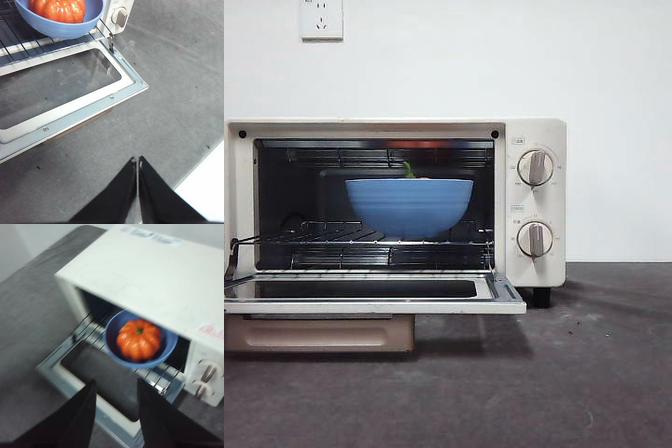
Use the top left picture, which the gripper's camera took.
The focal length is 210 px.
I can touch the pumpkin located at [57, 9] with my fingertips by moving 0.128 m to the left, 0.105 m up and 0.271 m forward.
